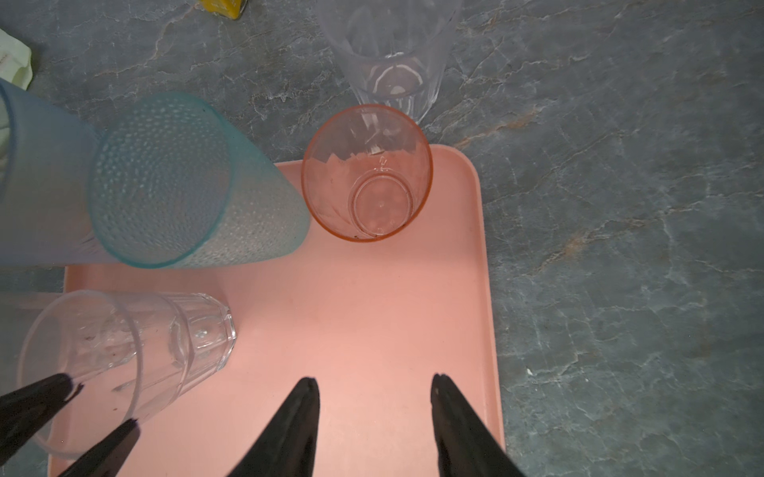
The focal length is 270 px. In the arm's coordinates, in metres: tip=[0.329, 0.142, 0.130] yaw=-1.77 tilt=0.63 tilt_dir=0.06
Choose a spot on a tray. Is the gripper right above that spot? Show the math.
Tray: at (372, 314)
Where the gripper would land: (399, 327)
Gap right in the picture ≈ -0.022 m
Gap up in the picture ≈ 0.009 m
Picture right, in the arm's axes = (cos(yaw), sin(yaw)) = (cos(-1.77), sin(-1.77)) = (-0.198, -0.980)
Picture up, in the arm's axes = (-sin(yaw), cos(yaw)) = (0.980, -0.198)
Move = gap right · picture right + gap up · picture up = -0.022 · (-0.198, -0.980) + 0.009 · (0.980, -0.198) = (0.013, 0.020) m
Goal = tip + move = (0.329, 0.142) + (0.013, 0.020) = (0.342, 0.162) m
Distance to move = √(0.013² + 0.020²) = 0.024 m
Lined up (within 0.02 m)? 0.024 ≥ 0.02, so no
